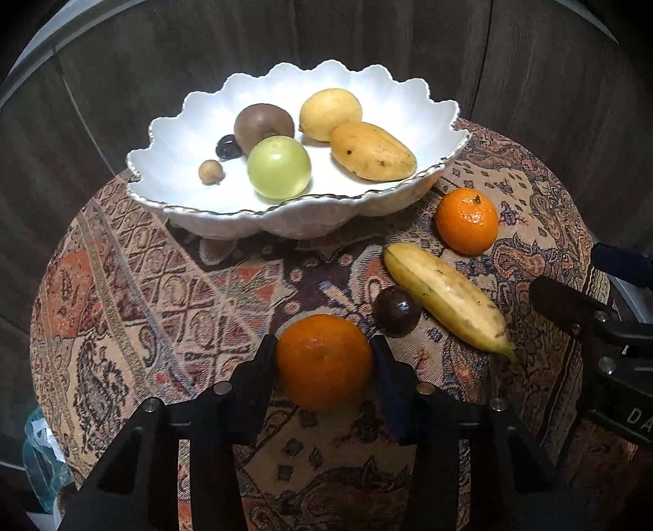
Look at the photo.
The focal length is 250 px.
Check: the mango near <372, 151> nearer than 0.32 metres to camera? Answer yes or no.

Yes

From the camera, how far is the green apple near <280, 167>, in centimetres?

It's 15.8 centimetres away.

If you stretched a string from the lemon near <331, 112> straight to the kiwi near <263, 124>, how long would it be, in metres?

Just about 0.060 metres.

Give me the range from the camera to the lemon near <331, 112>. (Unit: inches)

I'd say 7.3 inches.

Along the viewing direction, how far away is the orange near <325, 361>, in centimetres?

9.7 centimetres, roughly.

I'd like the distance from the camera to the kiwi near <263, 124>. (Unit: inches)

About 6.9 inches from the camera.

